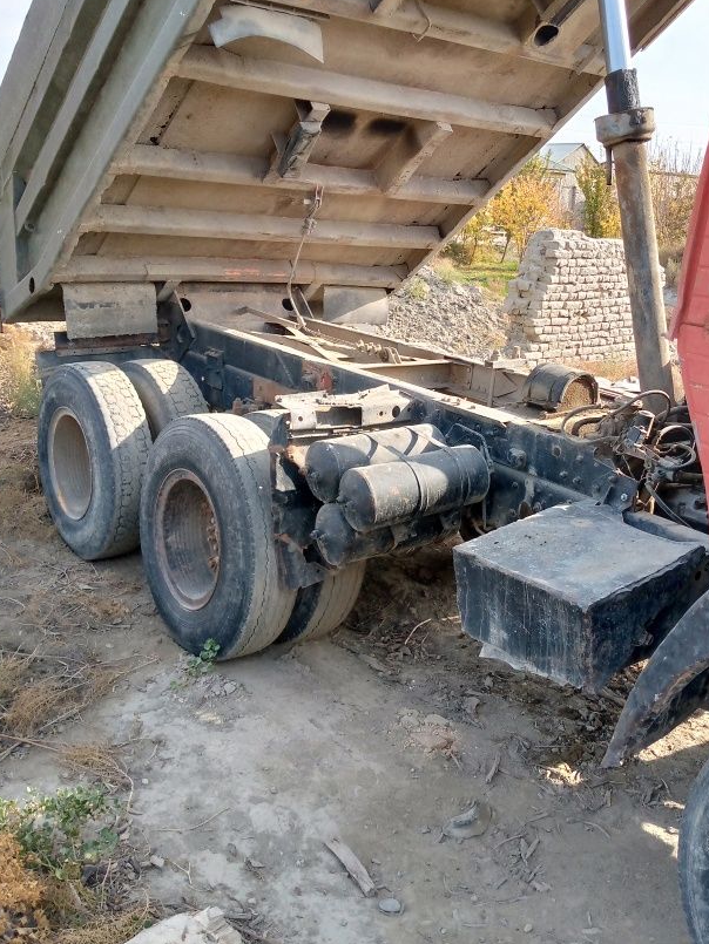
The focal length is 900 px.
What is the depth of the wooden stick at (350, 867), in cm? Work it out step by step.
Endpoints: (330, 839), (373, 894)
Actual size ≈ 22.2 cm
Size in pixels = √((373 - 330)² + (894 - 839)²) = 70 px
Distance = focal length · actual size / size in pixels = 900 · 22.2 / 70 = 285.4 cm
